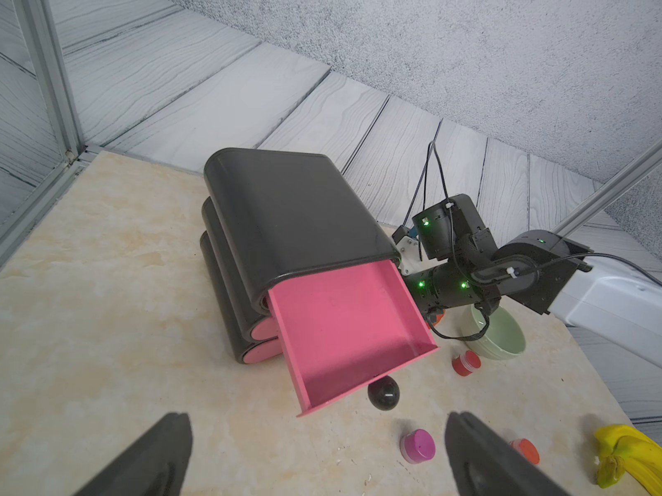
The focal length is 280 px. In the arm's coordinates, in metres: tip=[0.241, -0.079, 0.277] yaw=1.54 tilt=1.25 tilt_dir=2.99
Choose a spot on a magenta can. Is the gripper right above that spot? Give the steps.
Magenta can: pixel (418, 447)
Where the gripper would land: below the picture
Error right in the picture ≈ 0.232 m
Error up in the picture ≈ 0.051 m
Picture right, in the arm's axes = (cos(yaw), sin(yaw)) = (cos(1.54), sin(1.54)) = (0.031, 1.000)
Picture up, in the arm's axes = (-sin(yaw), cos(yaw)) = (-1.000, 0.031)
Move = error right × picture right + error up × picture up = 0.232 × (0.031, 1.000) + 0.051 × (-1.000, 0.031) = (-0.044, 0.234) m
Goal = tip + move = (0.241, -0.079) + (-0.044, 0.234) = (0.197, 0.155) m
Distance to move = √((-0.044)² + 0.234²) = 0.238 m
Lined up (within 0.02 m)? 0.238 ≥ 0.02, so no
